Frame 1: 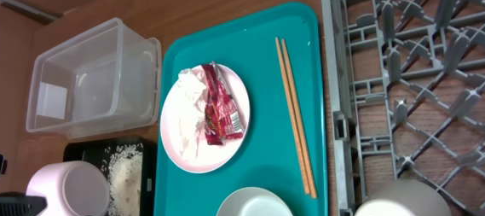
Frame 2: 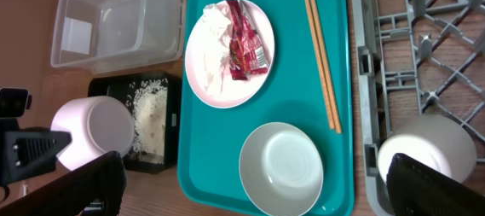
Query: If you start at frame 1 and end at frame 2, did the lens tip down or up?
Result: down
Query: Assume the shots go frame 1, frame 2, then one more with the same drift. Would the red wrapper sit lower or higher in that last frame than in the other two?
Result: higher
